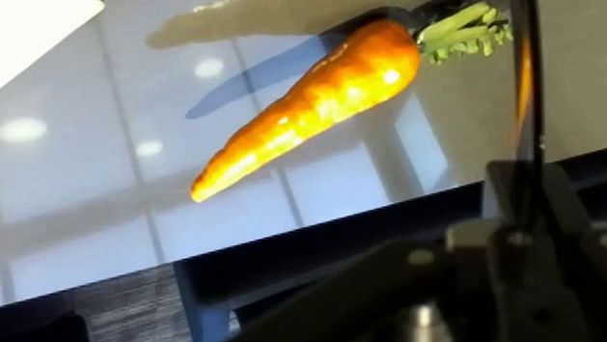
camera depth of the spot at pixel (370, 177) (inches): 23
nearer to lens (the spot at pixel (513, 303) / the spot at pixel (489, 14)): spot at pixel (513, 303)
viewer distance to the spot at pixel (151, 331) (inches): 156
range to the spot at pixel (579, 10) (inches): 18
